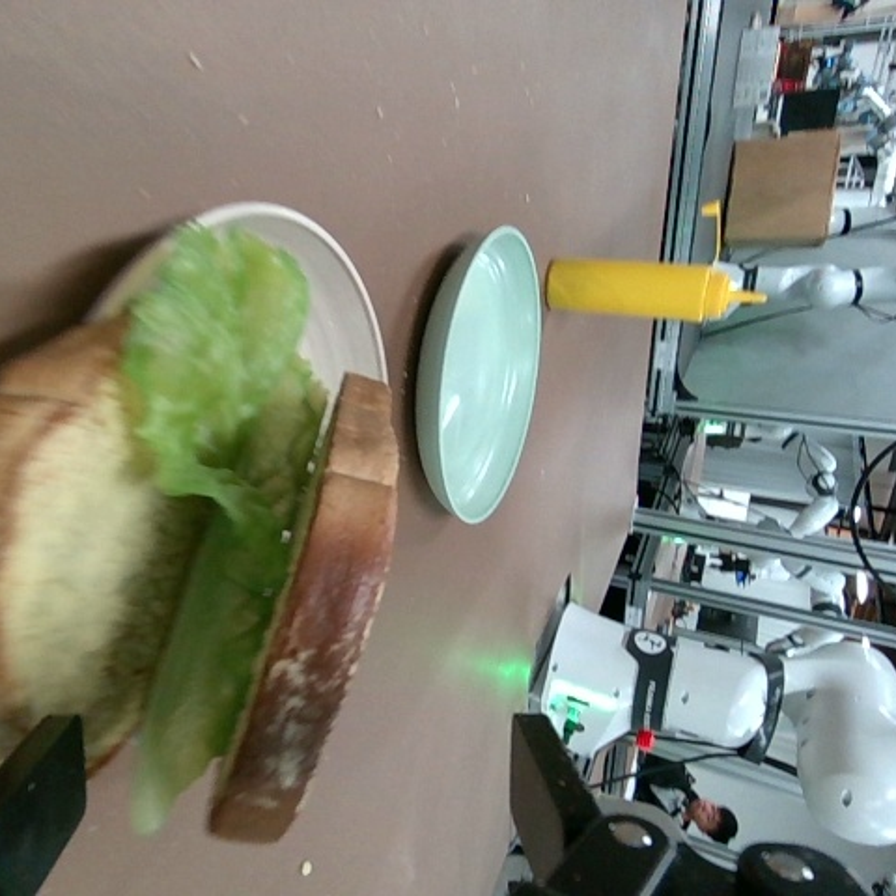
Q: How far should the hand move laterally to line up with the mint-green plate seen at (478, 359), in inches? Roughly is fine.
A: Right: 4 in
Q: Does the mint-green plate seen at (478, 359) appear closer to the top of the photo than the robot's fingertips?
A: Yes
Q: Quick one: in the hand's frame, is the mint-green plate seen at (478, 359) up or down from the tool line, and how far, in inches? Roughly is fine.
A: Up: 4 in
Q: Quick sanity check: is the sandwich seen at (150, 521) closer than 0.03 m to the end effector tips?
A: No
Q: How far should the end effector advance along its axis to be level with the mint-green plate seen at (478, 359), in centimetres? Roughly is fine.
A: 37 cm
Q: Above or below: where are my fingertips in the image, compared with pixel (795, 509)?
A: Below
